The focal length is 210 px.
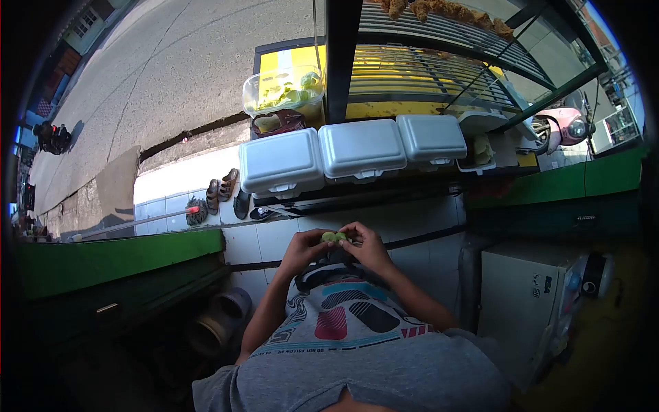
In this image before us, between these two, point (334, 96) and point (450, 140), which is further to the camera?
point (450, 140)

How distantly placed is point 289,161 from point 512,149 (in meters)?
0.801

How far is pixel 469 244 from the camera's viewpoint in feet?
4.455

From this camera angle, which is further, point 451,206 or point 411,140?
point 451,206

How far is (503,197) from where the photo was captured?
30.59 inches

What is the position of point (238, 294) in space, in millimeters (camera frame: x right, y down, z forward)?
(-622, 599, 1185)

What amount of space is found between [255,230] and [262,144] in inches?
40.54

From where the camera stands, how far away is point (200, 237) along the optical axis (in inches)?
40.62

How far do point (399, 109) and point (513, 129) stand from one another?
530 millimetres

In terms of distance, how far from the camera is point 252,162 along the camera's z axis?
425 millimetres

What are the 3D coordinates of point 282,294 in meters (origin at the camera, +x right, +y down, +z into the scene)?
(-0.108, 0.191, 0.404)

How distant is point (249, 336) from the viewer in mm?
357

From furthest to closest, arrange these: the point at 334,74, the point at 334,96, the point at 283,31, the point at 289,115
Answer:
the point at 283,31
the point at 289,115
the point at 334,96
the point at 334,74

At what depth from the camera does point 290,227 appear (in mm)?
1343

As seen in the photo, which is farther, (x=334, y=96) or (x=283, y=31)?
(x=283, y=31)

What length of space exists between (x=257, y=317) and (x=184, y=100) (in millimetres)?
2089

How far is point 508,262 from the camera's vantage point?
92.7 cm

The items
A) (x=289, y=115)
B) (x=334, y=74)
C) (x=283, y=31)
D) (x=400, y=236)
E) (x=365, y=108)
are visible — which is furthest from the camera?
(x=283, y=31)

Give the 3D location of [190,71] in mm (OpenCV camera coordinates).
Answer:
(-1486, -1359, 1482)

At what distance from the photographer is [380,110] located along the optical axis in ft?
1.814

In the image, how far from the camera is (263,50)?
60.0 centimetres

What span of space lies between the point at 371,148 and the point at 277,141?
0.203 meters

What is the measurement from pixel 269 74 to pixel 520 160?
995mm
